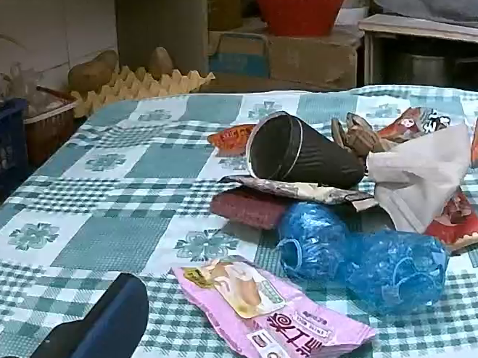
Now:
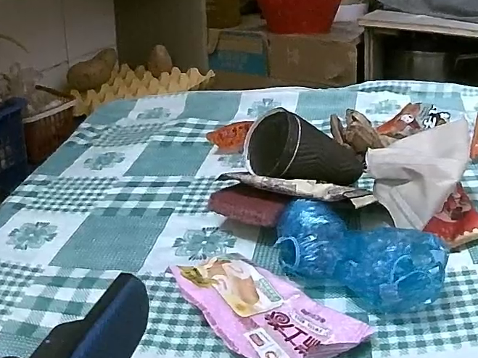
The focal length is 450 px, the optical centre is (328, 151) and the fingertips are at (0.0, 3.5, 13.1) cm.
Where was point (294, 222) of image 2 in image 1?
[296, 224]
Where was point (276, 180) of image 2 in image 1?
[278, 182]
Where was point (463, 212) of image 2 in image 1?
[463, 216]
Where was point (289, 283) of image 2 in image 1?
[290, 285]
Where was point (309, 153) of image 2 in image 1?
[311, 157]
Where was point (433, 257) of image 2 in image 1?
[434, 259]
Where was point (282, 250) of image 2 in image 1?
[284, 252]
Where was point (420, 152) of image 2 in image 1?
[421, 156]
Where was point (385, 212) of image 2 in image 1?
[386, 215]
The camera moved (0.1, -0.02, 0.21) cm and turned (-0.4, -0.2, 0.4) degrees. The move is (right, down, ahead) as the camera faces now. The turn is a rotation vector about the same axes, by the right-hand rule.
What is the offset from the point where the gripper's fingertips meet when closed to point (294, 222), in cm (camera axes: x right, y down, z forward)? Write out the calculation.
Same point in image 1: (296, 224)
Lens distortion: small
Corrected for the turn = (296, 224) rotated by (0.4, 0.2, -0.4) degrees = (298, 221)
Parallax in x = 298 - 294 = 4 px, too small to triangulate
Depth by eye ≈ 30.4 cm
Right of the camera = (x - centre x) * depth / focal length = (294 - 328) * 30.4 / 450 = -2.3 cm
Down from the camera = (y - centre y) * depth / focal length = (222 - 151) * 30.4 / 450 = 4.8 cm
From the fingertips = (right, down, depth) - fingertips = (-2.3, 4.8, 30.4) - (0.0, 3.5, 13.1) = (-2.3, 1.3, 17.3) cm
Between the fingers? no
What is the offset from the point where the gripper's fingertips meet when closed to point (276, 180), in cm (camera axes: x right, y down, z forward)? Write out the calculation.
Same point in image 1: (278, 182)
Lens distortion: small
Corrected for the turn = (278, 182) rotated by (0.4, 0.2, -0.4) degrees = (280, 179)
Parallax in x = 280 - 276 = 4 px, too small to triangulate
Depth by eye ≈ 32.9 cm
Right of the camera = (x - centre x) * depth / focal length = (276 - 328) * 32.9 / 450 = -3.8 cm
Down from the camera = (y - centre y) * depth / focal length = (180 - 151) * 32.9 / 450 = 2.1 cm
From the fingertips = (right, down, depth) - fingertips = (-3.8, 2.1, 32.9) - (0.0, 3.5, 13.1) = (-3.8, -1.4, 19.8) cm
Between the fingers? no
